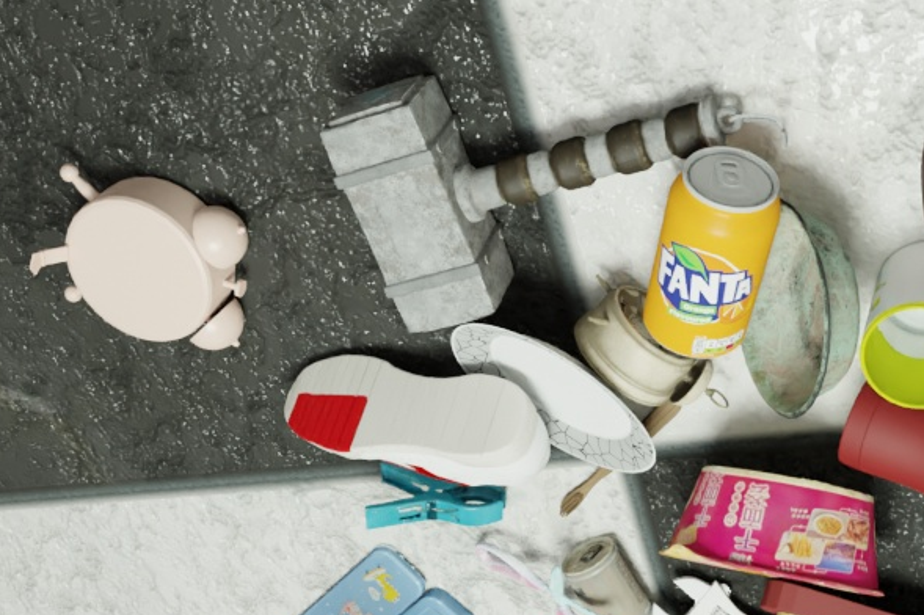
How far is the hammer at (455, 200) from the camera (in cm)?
105.1
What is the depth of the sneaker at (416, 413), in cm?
121.5
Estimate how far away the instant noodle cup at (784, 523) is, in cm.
113.1
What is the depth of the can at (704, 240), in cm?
102.7
